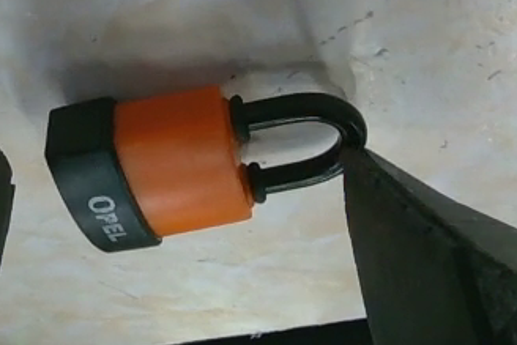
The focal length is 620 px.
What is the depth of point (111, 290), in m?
0.235
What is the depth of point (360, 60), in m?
0.140
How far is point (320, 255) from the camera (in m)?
0.209
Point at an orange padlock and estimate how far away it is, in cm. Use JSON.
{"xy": [152, 169], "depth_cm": 13.6}
